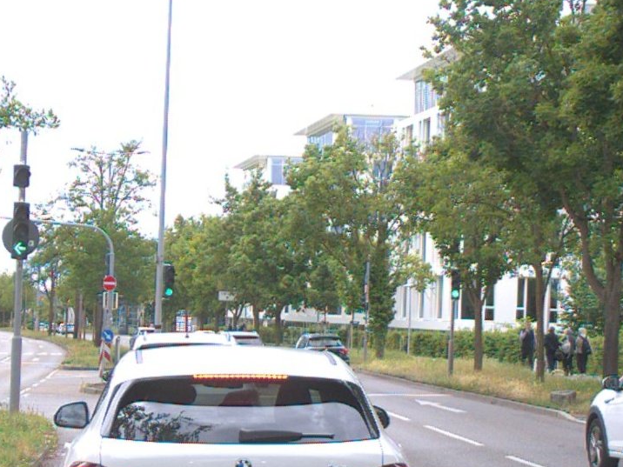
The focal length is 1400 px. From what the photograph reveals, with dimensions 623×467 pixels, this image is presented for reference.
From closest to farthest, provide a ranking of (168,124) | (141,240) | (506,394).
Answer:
(506,394)
(168,124)
(141,240)

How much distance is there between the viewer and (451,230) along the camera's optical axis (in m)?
40.2

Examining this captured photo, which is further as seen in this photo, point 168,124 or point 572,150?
point 168,124

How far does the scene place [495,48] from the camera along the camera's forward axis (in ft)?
104

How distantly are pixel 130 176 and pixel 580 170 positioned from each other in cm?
4704

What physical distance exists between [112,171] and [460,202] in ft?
143

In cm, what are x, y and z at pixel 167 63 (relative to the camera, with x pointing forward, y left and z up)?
(3866, 397, 442)

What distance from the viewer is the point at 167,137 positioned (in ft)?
127

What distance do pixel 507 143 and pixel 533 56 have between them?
7.76 ft

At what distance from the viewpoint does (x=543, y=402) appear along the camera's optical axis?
2988cm

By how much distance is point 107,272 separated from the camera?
190 ft

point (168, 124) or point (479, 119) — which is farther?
point (168, 124)

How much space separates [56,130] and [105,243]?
48.8m

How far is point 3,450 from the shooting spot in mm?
14516

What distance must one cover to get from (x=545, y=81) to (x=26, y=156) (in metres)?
15.8

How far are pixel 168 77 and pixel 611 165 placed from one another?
40.4 ft

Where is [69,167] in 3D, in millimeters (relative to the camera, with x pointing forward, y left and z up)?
(77716, 13449, 3510)

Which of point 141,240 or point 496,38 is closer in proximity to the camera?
point 496,38

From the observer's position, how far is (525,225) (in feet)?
127

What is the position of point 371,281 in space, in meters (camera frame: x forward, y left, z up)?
(65.46, -2.77, -2.12)

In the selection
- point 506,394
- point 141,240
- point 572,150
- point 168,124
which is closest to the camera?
point 572,150

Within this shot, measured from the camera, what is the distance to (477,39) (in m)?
32.2

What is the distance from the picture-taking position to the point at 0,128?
15.8m
